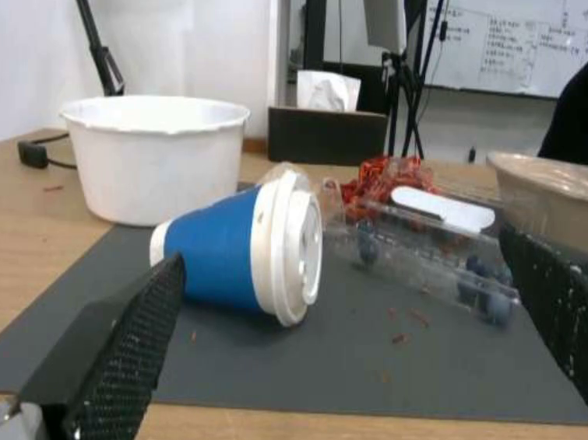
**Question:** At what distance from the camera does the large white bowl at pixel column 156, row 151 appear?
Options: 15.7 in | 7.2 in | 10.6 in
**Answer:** 15.7 in

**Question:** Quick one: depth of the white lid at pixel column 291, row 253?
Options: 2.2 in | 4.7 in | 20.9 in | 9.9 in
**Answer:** 9.9 in

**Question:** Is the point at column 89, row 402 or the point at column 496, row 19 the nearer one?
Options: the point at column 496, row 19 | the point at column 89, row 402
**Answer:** the point at column 89, row 402

